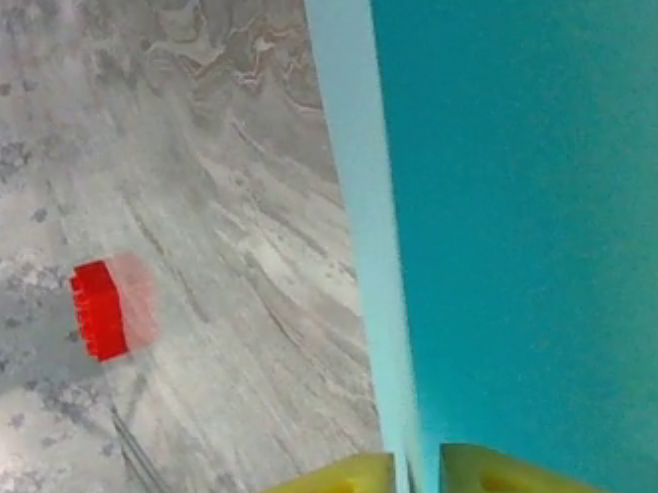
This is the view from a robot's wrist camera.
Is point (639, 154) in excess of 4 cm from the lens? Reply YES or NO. YES
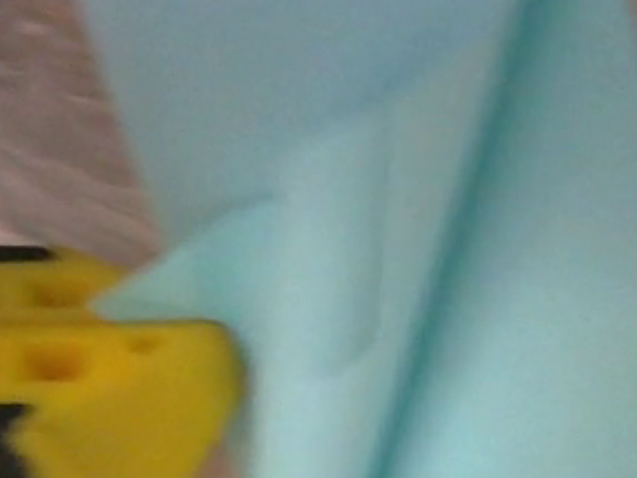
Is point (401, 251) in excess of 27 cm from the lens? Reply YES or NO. NO
